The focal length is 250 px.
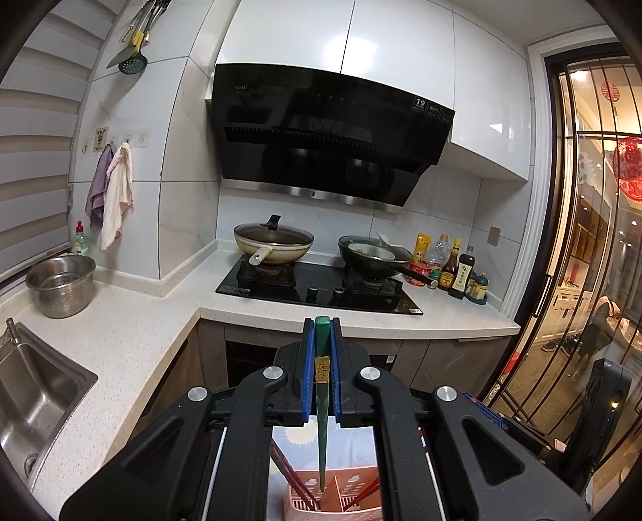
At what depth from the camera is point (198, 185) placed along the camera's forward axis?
33.48 inches

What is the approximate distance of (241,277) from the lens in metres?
0.89

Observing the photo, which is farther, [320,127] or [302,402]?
[320,127]

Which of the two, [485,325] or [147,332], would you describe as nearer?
[147,332]

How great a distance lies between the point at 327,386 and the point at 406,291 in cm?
104.7

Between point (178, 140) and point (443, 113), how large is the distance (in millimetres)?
906

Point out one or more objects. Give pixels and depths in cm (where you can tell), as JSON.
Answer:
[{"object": "sink", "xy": [32, 401]}, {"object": "black pan", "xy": [373, 255], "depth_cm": 98.2}, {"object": "green chopstick", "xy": [321, 405]}, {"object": "lidded wok", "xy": [273, 245], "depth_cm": 83.4}, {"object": "steel bowl", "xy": [60, 285]}, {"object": "pink perforated utensil holder", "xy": [341, 509]}]

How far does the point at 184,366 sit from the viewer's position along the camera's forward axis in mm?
583

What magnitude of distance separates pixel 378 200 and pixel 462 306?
64.2 cm

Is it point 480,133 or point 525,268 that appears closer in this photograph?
point 480,133

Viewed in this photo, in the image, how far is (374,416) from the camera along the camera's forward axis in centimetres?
6.2

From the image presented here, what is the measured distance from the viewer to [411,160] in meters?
0.89

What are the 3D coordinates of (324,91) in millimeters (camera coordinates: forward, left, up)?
(694, -8, 570)

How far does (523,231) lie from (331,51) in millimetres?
1128

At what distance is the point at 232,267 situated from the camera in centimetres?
101.6

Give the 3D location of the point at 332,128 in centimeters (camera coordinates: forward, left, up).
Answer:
(78.8, -4.0, 46.7)

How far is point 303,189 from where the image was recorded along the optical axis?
111.3 cm

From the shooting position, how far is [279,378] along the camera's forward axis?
2.90 inches
